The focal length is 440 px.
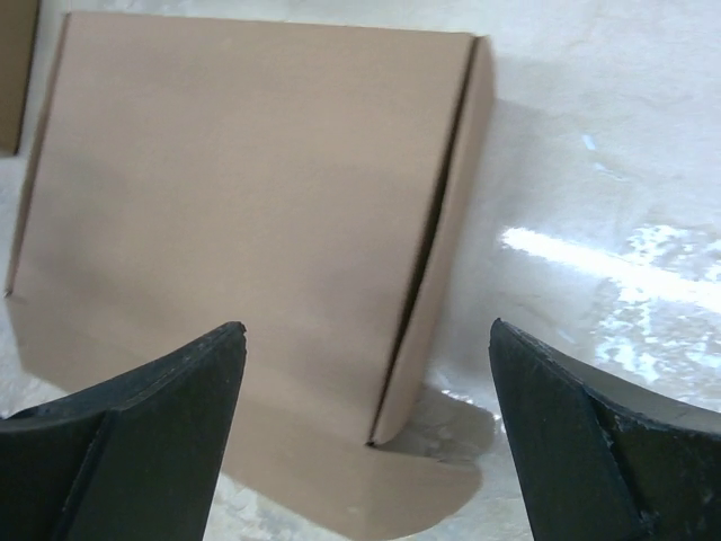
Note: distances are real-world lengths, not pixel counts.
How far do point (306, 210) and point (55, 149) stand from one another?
0.589 ft

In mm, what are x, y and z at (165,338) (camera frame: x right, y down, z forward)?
(-107, 32, 231)

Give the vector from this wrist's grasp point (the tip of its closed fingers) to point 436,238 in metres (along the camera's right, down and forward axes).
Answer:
(0.030, -0.035, 0.040)

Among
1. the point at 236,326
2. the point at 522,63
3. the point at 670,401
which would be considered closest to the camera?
the point at 670,401

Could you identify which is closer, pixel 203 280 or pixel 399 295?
pixel 399 295

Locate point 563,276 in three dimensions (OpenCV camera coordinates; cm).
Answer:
(9.9, 0.0, 22.6)

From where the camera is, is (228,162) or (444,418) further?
(444,418)

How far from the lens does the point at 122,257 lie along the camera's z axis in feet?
0.800

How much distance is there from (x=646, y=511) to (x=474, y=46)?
180 mm

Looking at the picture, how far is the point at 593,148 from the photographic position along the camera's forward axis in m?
0.223

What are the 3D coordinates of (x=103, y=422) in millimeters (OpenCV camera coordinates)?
(-43, 23, 71)

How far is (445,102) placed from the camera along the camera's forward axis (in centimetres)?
18.6

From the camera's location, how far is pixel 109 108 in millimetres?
252

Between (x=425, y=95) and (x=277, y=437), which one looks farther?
(x=277, y=437)

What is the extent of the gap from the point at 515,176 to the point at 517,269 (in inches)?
1.97

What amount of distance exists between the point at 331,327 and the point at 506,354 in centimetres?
8.8

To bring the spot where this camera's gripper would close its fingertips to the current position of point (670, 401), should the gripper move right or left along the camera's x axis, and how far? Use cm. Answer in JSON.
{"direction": "right", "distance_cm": 5.6}

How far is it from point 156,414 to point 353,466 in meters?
0.127

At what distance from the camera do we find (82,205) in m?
0.257

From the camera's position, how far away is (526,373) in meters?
0.114

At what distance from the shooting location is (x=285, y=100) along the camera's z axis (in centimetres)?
21.3

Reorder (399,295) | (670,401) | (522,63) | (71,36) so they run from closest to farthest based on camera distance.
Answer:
1. (670,401)
2. (399,295)
3. (522,63)
4. (71,36)

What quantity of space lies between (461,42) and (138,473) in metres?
0.190

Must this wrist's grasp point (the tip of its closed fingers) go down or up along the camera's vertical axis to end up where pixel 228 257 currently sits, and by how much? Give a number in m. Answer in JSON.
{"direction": "up", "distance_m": 0.028}

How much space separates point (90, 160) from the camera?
256 mm

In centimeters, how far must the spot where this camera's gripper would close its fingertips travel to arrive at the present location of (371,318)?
4.3

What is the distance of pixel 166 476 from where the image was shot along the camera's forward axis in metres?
0.092
